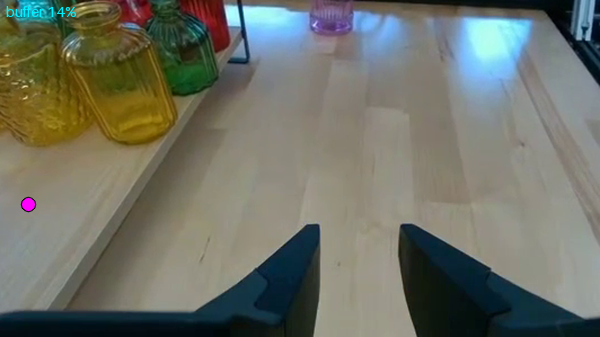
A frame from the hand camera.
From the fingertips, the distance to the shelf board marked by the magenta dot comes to 26 centimeters.
